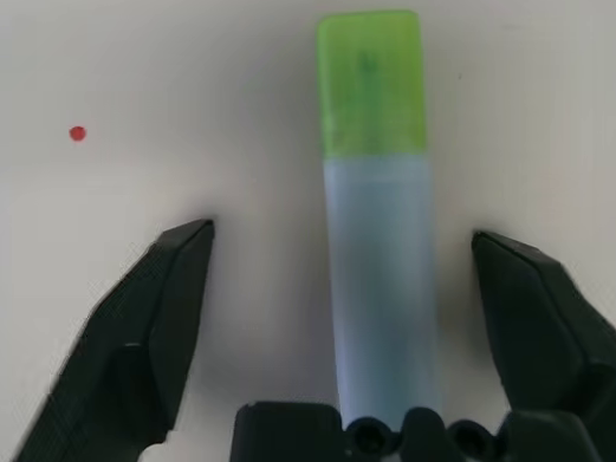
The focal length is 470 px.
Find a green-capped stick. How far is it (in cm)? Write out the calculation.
Position in the image: (374, 200)
Edges: (327, 222), (429, 216)
Span in pixels = √((429 - 327)² + (222 - 216)²) = 102 px
True span ≈ 2.4 cm
Distance = focal length × true span / span in pixels = 470 × 2.4 / 102 = 11.1 cm
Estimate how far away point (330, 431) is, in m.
0.060
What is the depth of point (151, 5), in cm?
12.4
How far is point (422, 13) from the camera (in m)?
0.120
